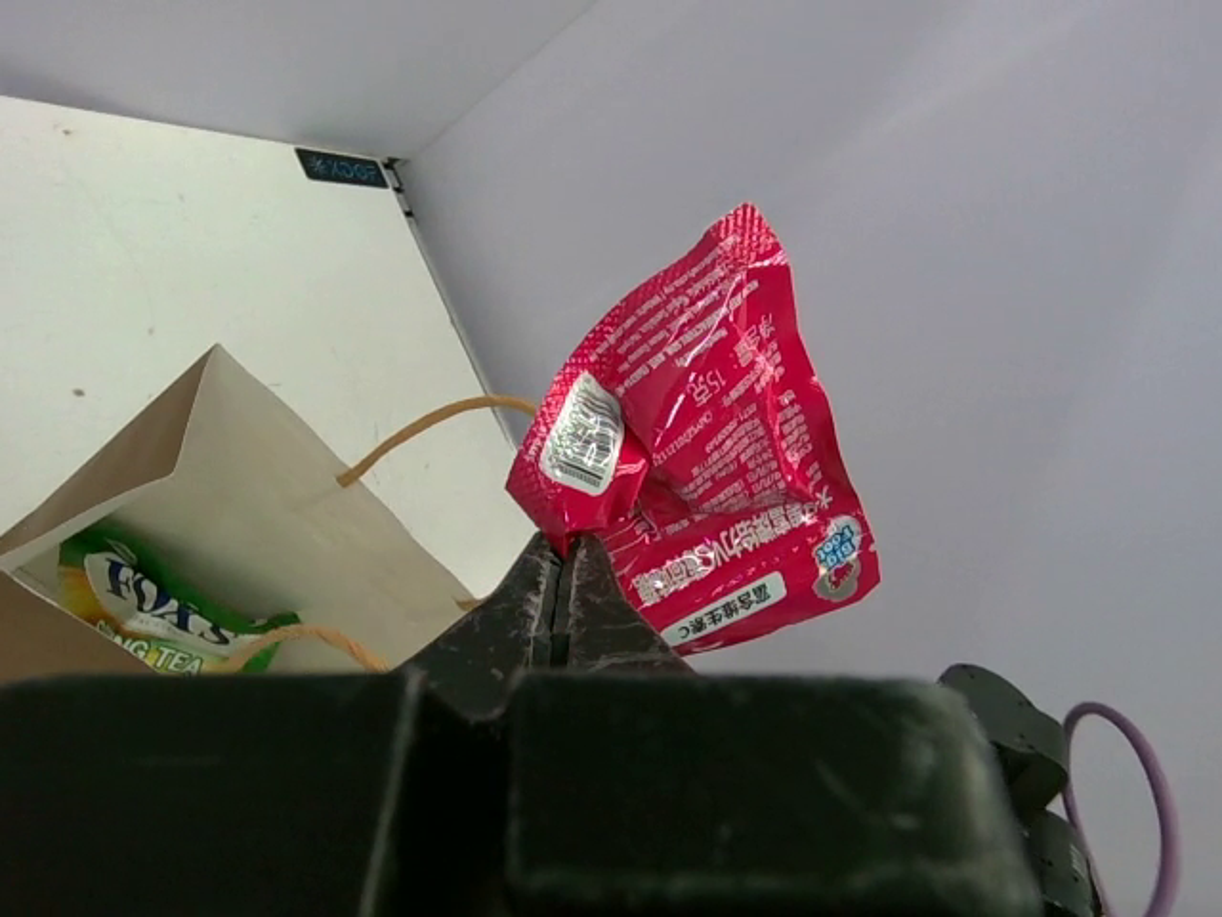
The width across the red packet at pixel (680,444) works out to 7 centimeters.
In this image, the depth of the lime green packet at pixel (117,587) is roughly 36 centimeters.
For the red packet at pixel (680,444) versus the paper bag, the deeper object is the paper bag.
